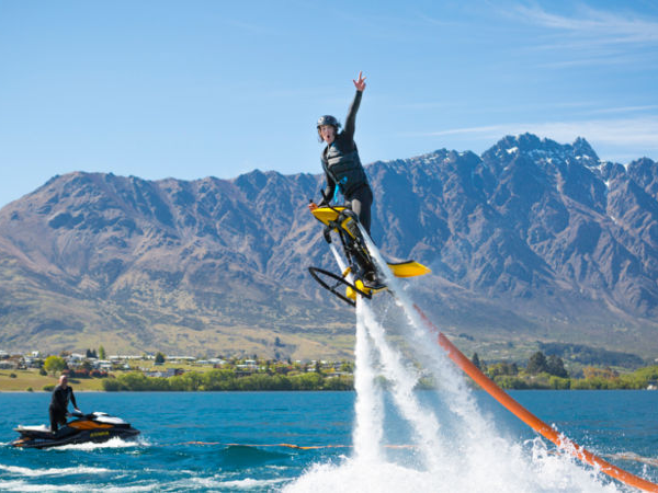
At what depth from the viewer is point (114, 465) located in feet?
155

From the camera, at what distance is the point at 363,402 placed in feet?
83.2

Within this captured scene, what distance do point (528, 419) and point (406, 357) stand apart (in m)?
4.34

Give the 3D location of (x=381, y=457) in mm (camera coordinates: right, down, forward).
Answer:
(1961, 7953, 28670)

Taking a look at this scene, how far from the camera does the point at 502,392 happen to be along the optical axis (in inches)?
846

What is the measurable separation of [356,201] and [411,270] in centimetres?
247

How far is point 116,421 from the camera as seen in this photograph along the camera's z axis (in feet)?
181

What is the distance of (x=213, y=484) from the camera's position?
40.9 metres

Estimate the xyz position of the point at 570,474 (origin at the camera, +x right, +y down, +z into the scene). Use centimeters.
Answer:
(998, 944, 3163)

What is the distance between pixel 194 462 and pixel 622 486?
1046 inches

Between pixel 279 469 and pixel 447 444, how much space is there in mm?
24095

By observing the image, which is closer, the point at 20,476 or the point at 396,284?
the point at 396,284

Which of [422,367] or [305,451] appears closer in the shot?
[422,367]

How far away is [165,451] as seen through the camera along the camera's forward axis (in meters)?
56.2

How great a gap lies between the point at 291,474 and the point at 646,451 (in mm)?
38077

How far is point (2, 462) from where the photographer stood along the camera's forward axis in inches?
1878

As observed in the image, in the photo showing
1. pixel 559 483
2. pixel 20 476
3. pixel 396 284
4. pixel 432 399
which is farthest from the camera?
pixel 20 476

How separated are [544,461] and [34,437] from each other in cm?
3470

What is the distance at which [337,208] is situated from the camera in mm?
20247

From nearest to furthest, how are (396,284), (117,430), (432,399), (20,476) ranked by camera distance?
1. (396,284)
2. (432,399)
3. (20,476)
4. (117,430)

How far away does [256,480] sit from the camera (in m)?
42.2

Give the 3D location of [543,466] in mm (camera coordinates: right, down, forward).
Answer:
(8461, 8682, 30215)

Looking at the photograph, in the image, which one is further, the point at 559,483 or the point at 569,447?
the point at 559,483
